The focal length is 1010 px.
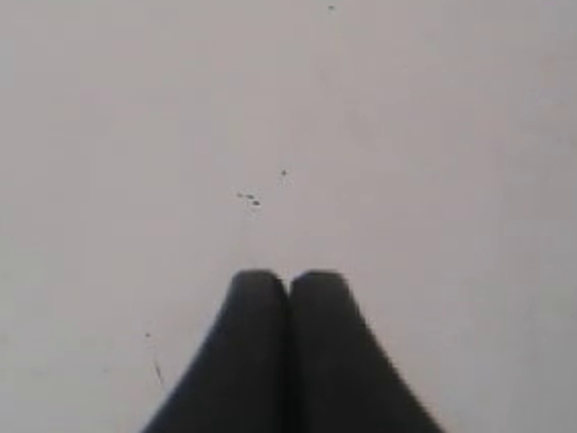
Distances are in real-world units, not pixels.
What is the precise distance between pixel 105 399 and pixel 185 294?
0.126 feet

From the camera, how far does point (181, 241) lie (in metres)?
0.313

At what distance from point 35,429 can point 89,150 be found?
105 mm

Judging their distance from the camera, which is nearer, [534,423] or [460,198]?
[534,423]

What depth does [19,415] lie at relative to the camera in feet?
0.906

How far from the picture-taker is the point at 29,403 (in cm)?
27.8

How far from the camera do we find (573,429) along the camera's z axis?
266 millimetres

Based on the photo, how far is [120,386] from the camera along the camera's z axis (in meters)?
0.280

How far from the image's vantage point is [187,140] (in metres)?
0.345

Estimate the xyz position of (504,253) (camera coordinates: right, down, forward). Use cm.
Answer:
(6.4, 1.1, 30.4)

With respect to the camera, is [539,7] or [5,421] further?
[539,7]

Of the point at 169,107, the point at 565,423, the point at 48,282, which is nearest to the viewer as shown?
the point at 565,423

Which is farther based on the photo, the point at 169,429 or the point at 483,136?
the point at 483,136

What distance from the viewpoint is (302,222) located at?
1.037 feet

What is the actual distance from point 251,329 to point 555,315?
203 mm

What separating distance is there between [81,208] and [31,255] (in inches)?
0.89

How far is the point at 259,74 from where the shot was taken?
368mm

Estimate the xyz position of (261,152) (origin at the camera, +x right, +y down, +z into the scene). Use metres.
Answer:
(-0.009, -0.021, 0.339)

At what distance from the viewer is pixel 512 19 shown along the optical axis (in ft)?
1.247

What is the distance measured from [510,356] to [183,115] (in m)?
0.141

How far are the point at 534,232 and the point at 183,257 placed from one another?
10.6 cm

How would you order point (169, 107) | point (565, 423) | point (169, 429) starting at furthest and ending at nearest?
point (169, 107)
point (565, 423)
point (169, 429)

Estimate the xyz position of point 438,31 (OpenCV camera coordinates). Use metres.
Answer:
(0.057, -0.070, 0.378)
